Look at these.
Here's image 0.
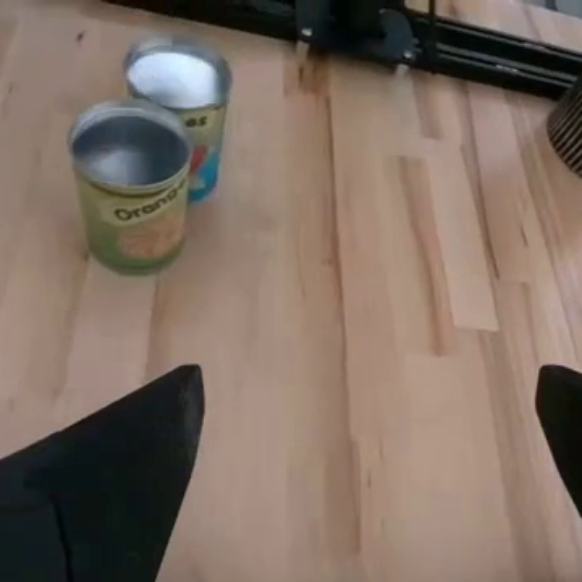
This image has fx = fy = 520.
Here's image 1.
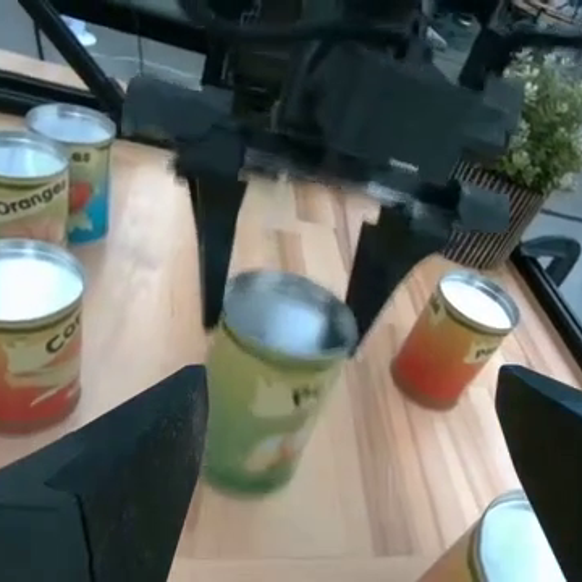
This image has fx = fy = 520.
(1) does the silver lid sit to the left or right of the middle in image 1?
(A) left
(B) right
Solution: (A)
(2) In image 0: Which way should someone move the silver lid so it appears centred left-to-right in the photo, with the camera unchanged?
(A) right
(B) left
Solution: (A)
